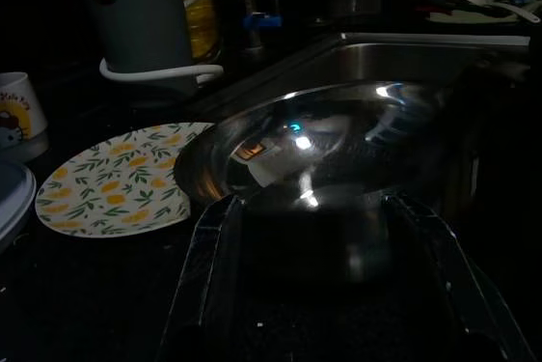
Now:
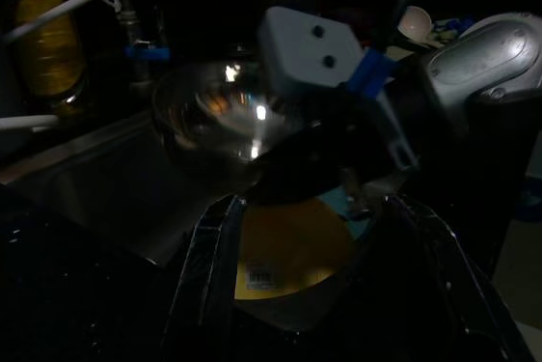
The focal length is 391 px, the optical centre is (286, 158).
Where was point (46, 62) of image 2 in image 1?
[194, 30]
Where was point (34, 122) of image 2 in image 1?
[213, 70]
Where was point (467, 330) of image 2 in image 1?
on the gripper
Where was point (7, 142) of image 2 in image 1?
[190, 88]
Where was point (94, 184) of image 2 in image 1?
hidden
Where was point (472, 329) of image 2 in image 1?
on the gripper
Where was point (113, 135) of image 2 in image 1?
[247, 88]
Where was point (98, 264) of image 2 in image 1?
hidden
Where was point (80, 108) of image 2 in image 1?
hidden
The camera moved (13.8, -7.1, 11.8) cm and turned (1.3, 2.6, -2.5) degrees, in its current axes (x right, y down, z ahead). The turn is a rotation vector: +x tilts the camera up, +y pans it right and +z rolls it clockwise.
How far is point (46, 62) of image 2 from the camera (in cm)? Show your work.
Match in image 1: (194, 30)
Lens distortion: small
Corrected for the turn = (194, 30) rotated by (-1.3, -2.6, 2.5) degrees = (181, 34)
Parallax in x = 181 - 46 = 135 px
Pixels from centre = 181 - 286 = -105 px
Depth = (focal length * move right - pixels from centre * move ahead) / parallax = (391 * 13.8 - (-105) * 11.8) / 135 = (5395.8 - (-1239)) / 135 = 6634.8 / 135 = 49.1 cm
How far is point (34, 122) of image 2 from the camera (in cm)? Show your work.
Match in image 1: (213, 70)
Lens distortion: small
Corrected for the turn = (213, 70) rotated by (-1.3, -2.6, 2.5) degrees = (199, 75)
Parallax in x = 199 - 34 = 165 px
Pixels from centre = 199 - 286 = -87 px
Depth = (focal length * move right - pixels from centre * move ahead) / parallax = (391 * 13.8 - (-87) * 11.8) / 165 = (5395.8 - (-1026.6)) / 165 = 6422.4 / 165 = 38.9 cm
